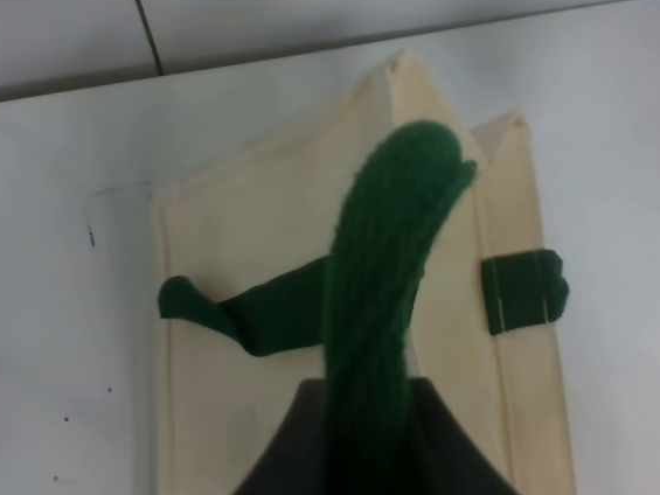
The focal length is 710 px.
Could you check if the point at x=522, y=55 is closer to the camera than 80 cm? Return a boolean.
True
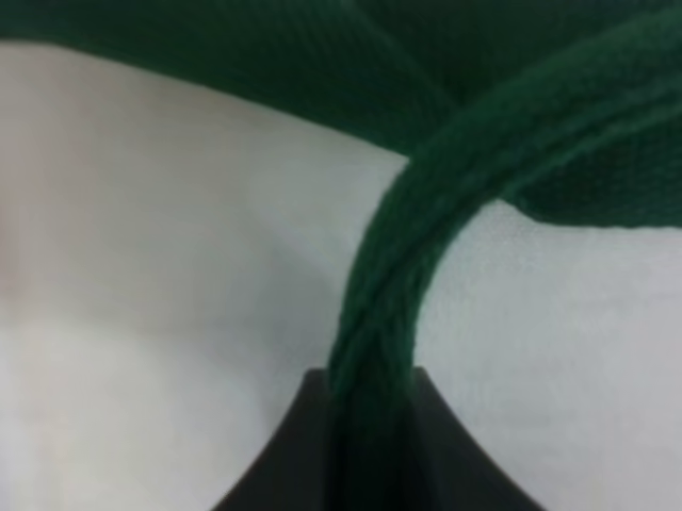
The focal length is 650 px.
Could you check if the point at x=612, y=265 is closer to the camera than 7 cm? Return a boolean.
False
